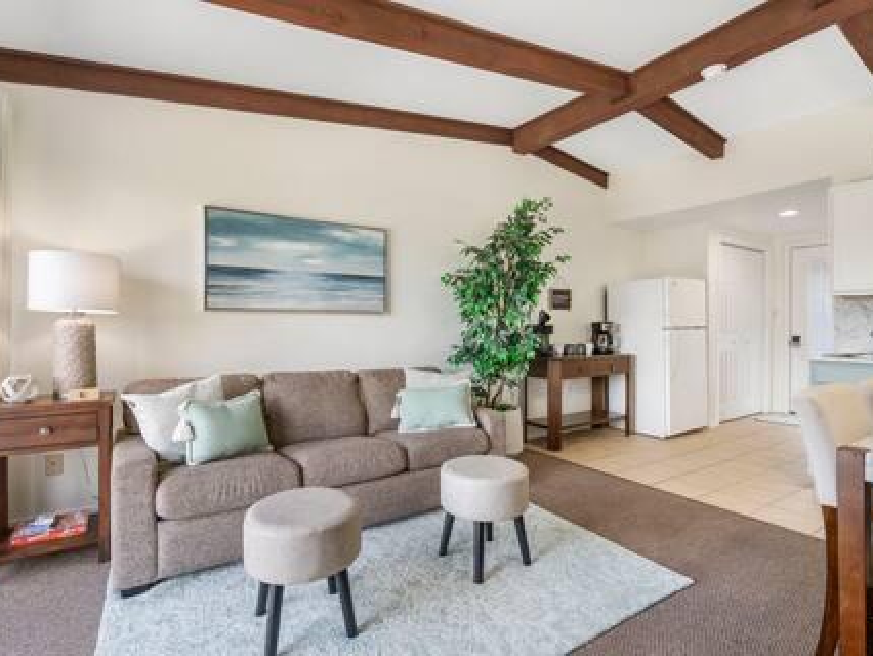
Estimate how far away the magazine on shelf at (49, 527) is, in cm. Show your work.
Edge pixels: (10, 535), (88, 520)
Actual size ≈ 39.2 cm
Size in the image = √((88 - 10)² + (535 - 520)²) = 79 px
Focal length ≈ 480 px
Distance from the camera = focal length × actual size / size in the image = 480 × 39.2 / 79 = 238.2 cm
